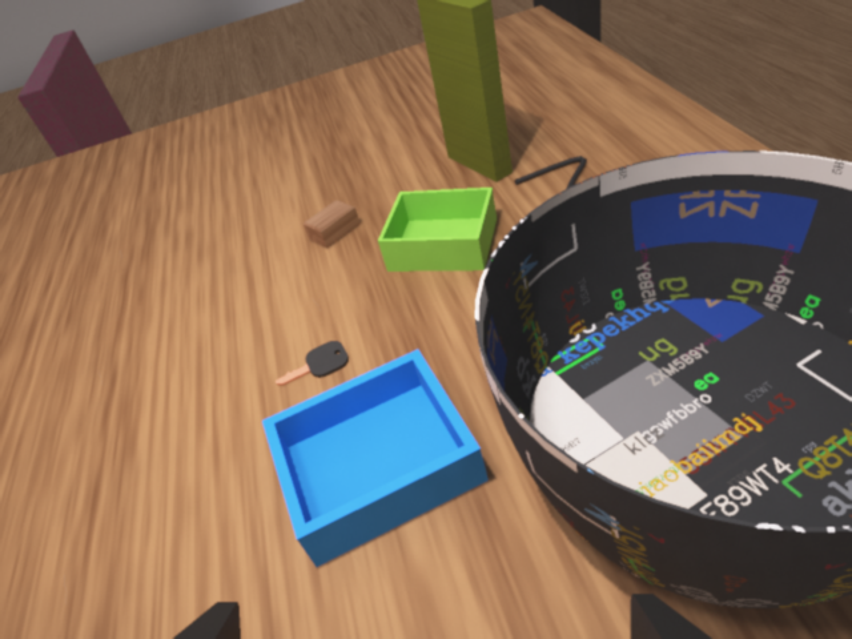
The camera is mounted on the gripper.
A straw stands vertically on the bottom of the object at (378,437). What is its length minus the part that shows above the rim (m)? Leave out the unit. 0.02
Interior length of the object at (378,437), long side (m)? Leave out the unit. 0.08
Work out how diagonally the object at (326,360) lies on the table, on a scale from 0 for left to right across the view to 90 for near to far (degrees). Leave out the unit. 25
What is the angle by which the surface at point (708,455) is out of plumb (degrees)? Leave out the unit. 90
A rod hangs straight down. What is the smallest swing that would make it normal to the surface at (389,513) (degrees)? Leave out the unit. 90
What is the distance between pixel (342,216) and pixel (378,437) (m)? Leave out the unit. 0.21
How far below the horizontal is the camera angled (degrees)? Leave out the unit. 42
